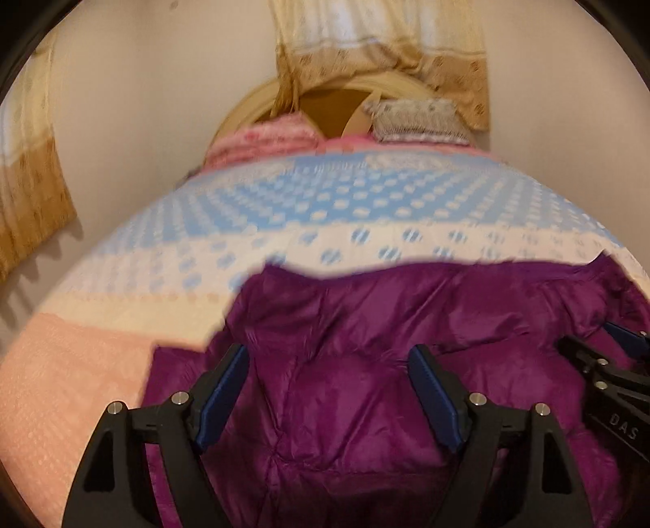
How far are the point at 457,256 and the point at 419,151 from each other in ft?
2.817

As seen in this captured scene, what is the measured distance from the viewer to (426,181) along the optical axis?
54.4 cm

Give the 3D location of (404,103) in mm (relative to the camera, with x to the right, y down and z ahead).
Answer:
(462, -1061, 1180)

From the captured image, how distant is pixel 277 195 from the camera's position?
0.539 meters

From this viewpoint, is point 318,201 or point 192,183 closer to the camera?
point 318,201

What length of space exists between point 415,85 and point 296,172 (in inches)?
47.48

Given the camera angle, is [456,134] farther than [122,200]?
No

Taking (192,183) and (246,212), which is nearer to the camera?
(246,212)

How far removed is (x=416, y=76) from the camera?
1.155 meters

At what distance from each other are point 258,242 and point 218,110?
1695 millimetres

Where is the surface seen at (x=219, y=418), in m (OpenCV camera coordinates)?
(-0.036, 0.046, 0.069)

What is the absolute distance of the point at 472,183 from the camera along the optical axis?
0.530m

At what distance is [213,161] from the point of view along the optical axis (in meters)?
1.107

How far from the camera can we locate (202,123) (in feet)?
4.712

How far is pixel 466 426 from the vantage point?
0.056 m

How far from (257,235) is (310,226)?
84 mm

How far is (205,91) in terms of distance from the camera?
128.2cm

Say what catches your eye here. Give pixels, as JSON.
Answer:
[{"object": "purple puffer jacket", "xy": [358, 325]}]
